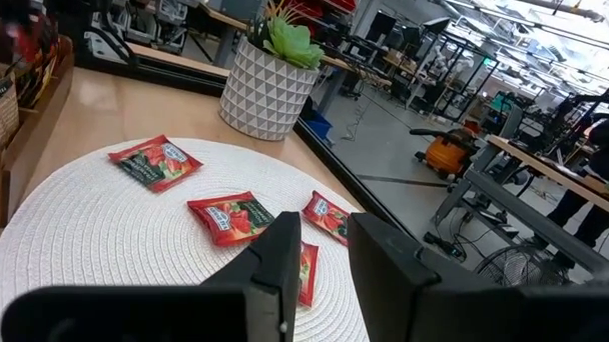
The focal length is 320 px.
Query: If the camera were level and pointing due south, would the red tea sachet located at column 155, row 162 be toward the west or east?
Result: East.
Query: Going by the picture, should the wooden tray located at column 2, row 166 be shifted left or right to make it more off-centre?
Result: Left.
